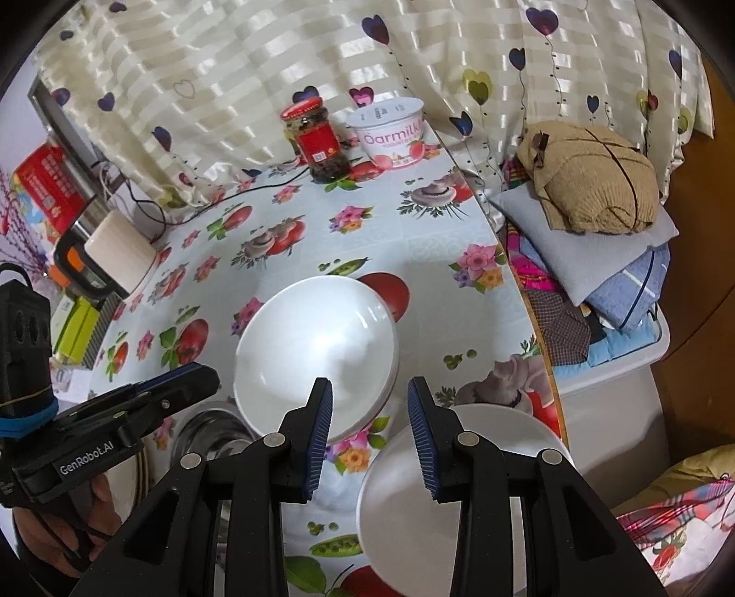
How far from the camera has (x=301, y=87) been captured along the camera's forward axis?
354 mm

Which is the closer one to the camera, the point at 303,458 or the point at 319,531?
the point at 303,458

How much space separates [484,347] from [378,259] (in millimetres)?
139

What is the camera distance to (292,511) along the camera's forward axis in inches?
6.91

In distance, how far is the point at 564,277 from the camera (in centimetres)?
39.2

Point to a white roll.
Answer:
(121, 251)

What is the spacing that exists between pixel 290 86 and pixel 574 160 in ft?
1.585

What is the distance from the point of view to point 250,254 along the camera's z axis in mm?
370

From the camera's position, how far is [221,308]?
0.328 m

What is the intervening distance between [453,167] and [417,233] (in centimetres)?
12.8

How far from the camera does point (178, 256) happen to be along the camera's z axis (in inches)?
18.76

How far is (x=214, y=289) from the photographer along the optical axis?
35.5 centimetres

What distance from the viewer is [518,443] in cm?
11.3

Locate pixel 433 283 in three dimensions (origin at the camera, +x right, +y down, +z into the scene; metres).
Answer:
(0.060, -0.026, 0.247)

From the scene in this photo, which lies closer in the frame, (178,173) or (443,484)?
(443,484)

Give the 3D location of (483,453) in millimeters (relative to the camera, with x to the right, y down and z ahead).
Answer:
(34, 40, 69)

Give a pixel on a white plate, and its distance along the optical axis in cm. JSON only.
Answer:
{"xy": [404, 515], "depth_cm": 12.2}

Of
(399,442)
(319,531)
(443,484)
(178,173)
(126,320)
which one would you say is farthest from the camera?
(178,173)

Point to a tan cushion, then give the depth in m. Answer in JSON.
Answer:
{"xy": [592, 179], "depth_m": 0.294}

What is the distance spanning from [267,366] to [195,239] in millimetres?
455
